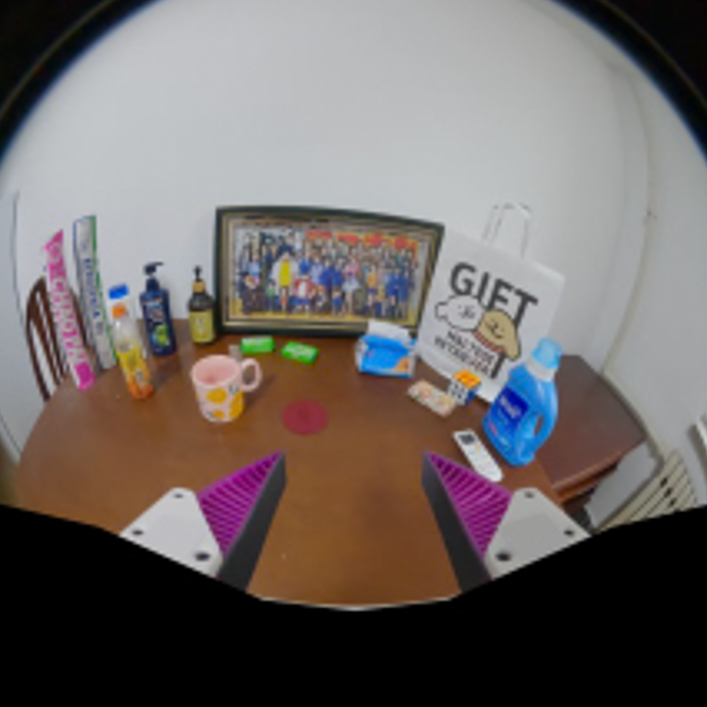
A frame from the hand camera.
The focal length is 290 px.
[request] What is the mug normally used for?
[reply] It is normally used for drinking hot drinks such as coffee or tea.
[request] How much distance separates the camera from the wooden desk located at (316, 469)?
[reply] 453 mm
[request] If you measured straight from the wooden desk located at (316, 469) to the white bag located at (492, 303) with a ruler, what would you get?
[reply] 495 mm
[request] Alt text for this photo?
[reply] A gripper faces a brown table holding bottles, a mug, a framed group photo and a white gift bag.
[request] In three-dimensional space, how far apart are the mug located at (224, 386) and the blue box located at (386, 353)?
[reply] 382 mm
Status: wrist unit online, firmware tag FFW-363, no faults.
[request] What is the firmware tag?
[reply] The firmware tag is FFW-363.
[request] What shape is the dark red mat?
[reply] Round and flat
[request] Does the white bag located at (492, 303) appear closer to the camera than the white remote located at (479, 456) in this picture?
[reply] nope
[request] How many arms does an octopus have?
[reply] An octopus has eight arms.
